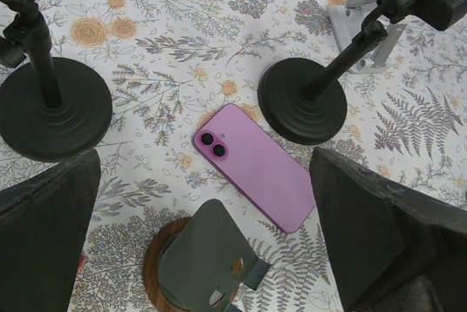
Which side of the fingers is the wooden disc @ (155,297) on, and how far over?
Left by 0.047 m.
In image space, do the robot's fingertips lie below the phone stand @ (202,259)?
No.
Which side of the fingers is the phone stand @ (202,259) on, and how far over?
Left by 0.004 m.
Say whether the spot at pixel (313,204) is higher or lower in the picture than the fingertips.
Lower.
